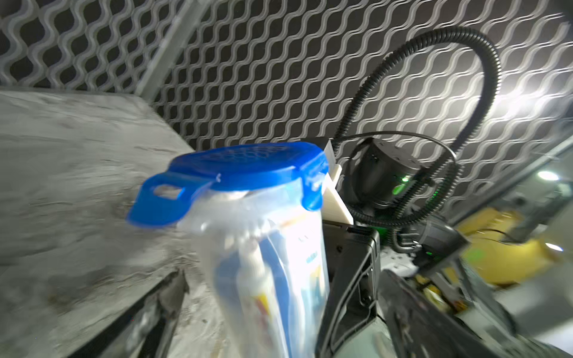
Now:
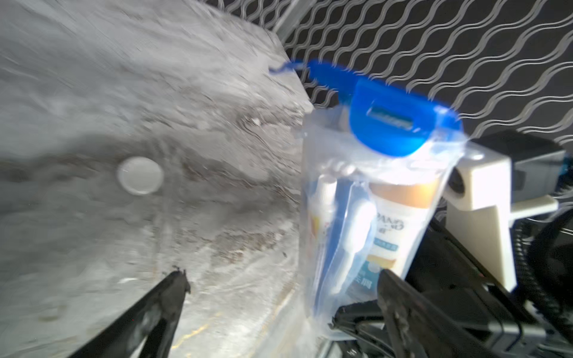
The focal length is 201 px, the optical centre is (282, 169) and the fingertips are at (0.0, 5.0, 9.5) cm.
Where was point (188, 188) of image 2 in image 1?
[64, 324]
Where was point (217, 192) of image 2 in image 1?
[106, 306]
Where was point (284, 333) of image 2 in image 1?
out of view
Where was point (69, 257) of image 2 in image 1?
out of view
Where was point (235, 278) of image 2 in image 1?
out of view
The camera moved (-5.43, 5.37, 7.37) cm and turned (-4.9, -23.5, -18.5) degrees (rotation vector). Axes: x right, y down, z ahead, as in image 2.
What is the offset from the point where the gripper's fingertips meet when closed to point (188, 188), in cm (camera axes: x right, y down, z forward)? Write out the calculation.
Same point in image 1: (64, 324)
Lens distortion: small, but non-square pixels can throw off triangulation
Estimated depth ~ 28.4 cm
Right of the camera = (x - centre x) * depth / focal length = (188 - 282) * 28.4 / 201 = -13.3 cm
Down from the camera = (y - centre y) * depth / focal length = (188 - 169) * 28.4 / 201 = 2.7 cm
From the fingertips = (right, down, depth) - fingertips = (-13.3, 2.7, 28.4) - (0.0, 5.0, 9.5) = (-13.3, -2.3, 18.9) cm
Between the fingers? no
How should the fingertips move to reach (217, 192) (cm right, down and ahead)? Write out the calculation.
Same point in image 1: (106, 306)
Lens distortion: small, but non-square pixels can throw off triangulation
Estimated depth ~ 31.1 cm
Right of the camera ~ -10.1 cm
Down from the camera ~ 3.4 cm
From the fingertips = (right, down, depth) - fingertips = (-10.1, 3.4, 31.1) - (0.0, 5.0, 9.5) = (-10.1, -1.6, 21.6) cm
Between the fingers? no
